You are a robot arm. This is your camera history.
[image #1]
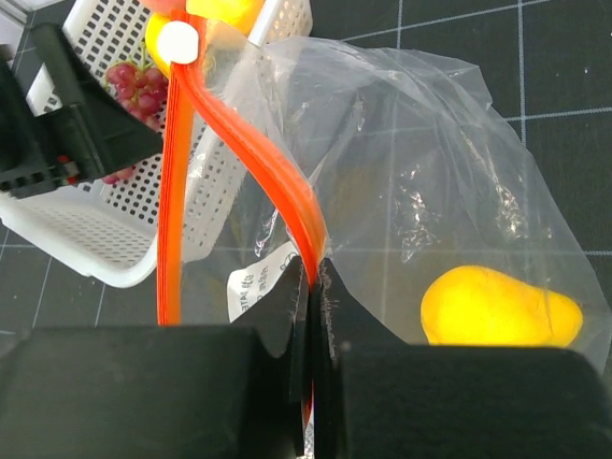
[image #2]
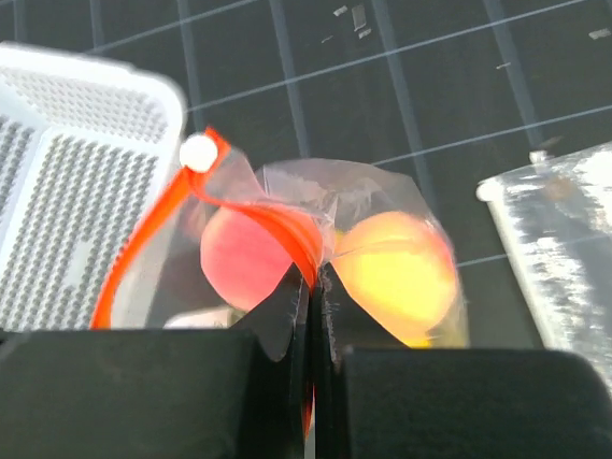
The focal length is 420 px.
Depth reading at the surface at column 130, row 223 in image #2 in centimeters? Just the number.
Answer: 44.1
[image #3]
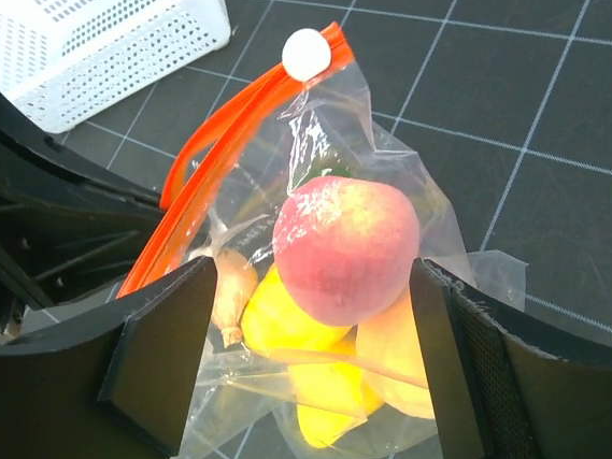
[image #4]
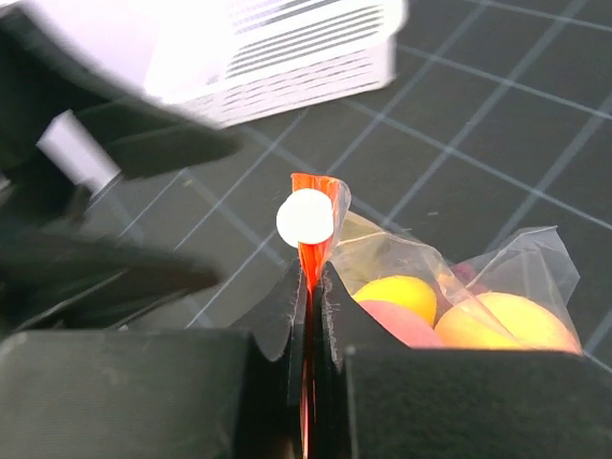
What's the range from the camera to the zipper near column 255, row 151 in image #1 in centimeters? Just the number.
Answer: 11.4
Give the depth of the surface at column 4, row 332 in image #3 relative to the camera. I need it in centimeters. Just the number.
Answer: 17.8
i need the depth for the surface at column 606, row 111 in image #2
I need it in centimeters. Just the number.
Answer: 35.9
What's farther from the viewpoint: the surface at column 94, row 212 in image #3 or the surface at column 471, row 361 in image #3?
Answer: surface at column 94, row 212 in image #3
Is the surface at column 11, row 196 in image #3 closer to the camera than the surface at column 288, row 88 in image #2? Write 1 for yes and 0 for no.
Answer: 1
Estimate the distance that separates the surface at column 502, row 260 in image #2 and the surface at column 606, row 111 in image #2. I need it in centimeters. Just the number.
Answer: 16.3
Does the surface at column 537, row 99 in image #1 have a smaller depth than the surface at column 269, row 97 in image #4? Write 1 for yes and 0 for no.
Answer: 1
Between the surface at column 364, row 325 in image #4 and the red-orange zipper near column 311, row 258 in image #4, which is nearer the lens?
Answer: surface at column 364, row 325 in image #4
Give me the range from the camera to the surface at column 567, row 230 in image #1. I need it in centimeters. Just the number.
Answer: 29.1
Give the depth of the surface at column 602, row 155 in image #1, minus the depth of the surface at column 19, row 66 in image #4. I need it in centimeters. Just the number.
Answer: 9.6
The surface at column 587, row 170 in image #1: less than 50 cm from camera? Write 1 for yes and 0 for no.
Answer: 1
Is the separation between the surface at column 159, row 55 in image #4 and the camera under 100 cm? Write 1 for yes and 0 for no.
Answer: 1
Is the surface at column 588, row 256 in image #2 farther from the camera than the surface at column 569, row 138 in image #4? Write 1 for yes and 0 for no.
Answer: 0
